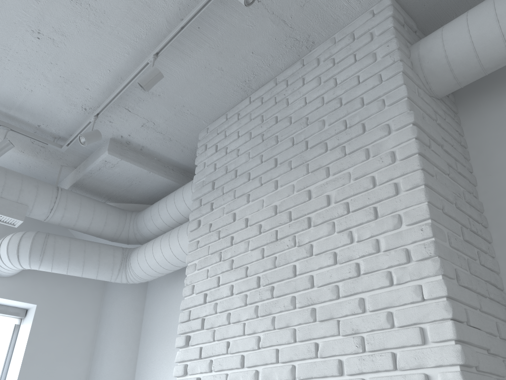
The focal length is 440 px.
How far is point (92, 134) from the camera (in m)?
3.026
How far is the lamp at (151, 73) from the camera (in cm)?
255.9
